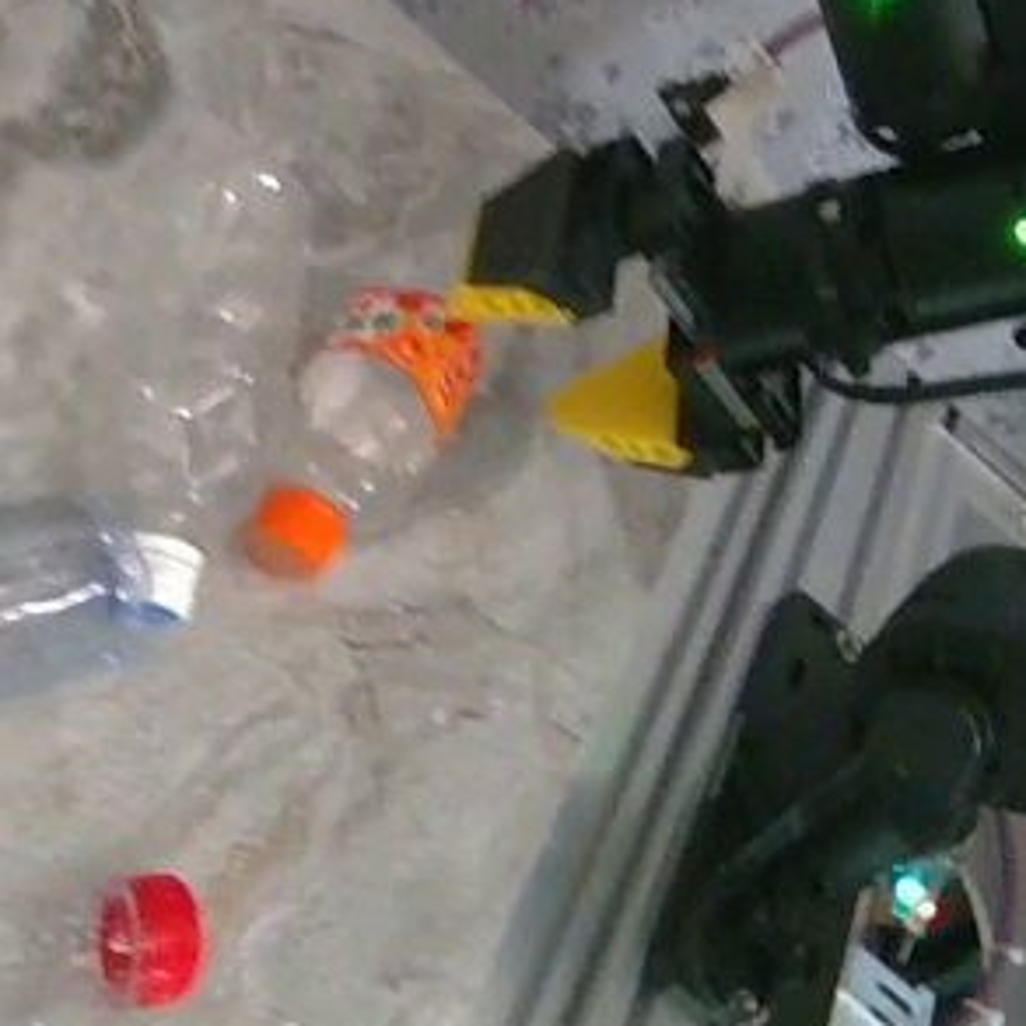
(1) which direction does the orange cap at x=299, y=530 have to move sideways to be centered in the pic?
Solution: right
(2) quick one: in the image, would the orange cap at x=299, y=530 go down or up to get to the red cap at x=148, y=919?
Solution: down
(3) Is the orange cap at x=299, y=530 too wide to fit between the fingers when they open to 15 millimetres?
Solution: yep
(4) Is the red cap at x=148, y=919 narrower than 60 millimetres or not?
Solution: yep
(5) Identify the direction, left or right, in which the red cap at x=148, y=919 must move to be horizontally centred in the picture.
Solution: right
